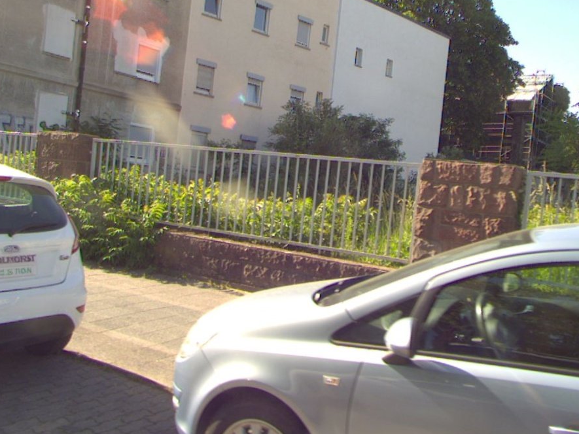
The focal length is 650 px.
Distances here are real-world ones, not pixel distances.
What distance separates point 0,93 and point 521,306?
2337 centimetres

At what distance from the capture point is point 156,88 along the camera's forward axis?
29.1m

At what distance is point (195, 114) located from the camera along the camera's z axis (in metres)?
31.0

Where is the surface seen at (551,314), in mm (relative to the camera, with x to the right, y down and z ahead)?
(1434, 508, 3487)

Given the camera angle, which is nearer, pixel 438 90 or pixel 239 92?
pixel 239 92

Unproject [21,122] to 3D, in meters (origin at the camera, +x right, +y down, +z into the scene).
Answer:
(-9.86, -3.36, 24.05)

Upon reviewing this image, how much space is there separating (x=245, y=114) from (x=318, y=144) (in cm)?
1990

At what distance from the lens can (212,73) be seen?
31.6 metres

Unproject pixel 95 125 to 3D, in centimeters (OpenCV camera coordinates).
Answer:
(-792, -359, 2662)

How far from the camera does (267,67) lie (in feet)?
111

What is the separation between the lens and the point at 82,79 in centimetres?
2580

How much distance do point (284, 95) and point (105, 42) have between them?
35.6 feet

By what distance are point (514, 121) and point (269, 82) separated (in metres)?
29.0

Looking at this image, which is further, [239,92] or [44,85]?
[239,92]

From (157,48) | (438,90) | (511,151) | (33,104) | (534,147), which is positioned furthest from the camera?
(534,147)

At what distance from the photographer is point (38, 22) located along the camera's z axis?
2410 cm

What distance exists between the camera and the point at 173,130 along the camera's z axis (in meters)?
30.1

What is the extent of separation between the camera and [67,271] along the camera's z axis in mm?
4518

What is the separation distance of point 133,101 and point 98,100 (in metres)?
1.77

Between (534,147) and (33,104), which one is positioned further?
(534,147)

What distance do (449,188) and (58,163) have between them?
6.21 m

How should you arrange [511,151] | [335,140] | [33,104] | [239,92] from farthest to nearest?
[511,151], [239,92], [33,104], [335,140]

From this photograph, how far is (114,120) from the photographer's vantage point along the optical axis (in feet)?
89.9
